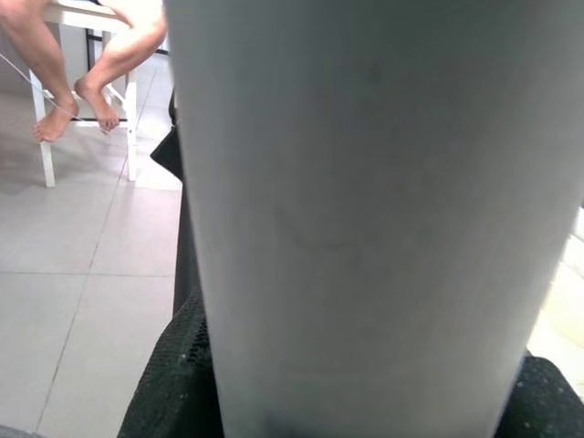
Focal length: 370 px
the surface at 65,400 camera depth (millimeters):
817
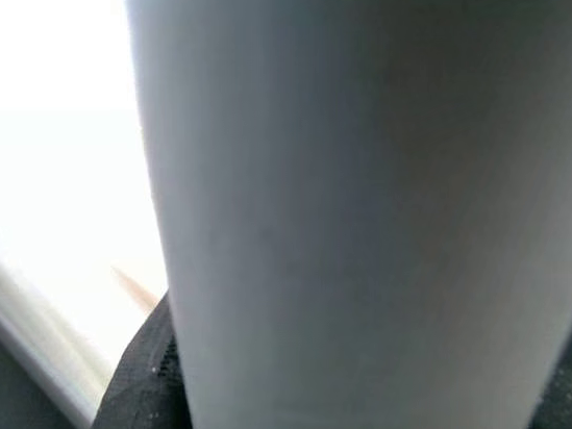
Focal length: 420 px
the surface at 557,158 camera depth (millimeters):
46
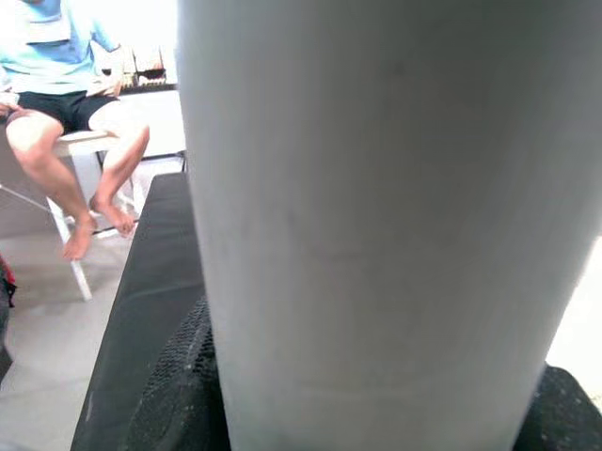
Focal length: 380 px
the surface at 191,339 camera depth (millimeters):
66
